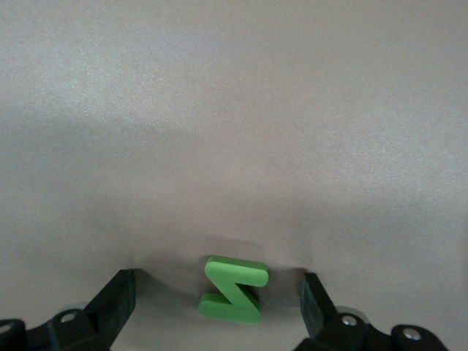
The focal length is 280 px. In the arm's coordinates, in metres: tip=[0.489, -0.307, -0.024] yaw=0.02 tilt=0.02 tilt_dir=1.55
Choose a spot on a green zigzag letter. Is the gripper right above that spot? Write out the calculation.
Green zigzag letter: at (236, 305)
Spot straight below the gripper: (218, 285)
Error right in the image ~ 0.010 m
Error up in the image ~ 0.000 m
Image right, in the arm's axes = (cos(yaw), sin(yaw)) = (cos(0.02), sin(0.02)) = (1.000, 0.020)
Image up, in the arm's axes = (-sin(yaw), cos(yaw)) = (-0.020, 1.000)
Move = error right * image right + error up * image up = 0.010 * (1.000, 0.020) + 0.000 * (-0.020, 1.000) = (0.010, 0.000) m
Goal = tip + move = (0.489, -0.307) + (0.010, 0.000) = (0.499, -0.307) m
Distance to move = sqrt(0.010**2 + 0.000**2) = 0.010 m
Lined up (within 0.02 m)? 0.010 < 0.02, so yes
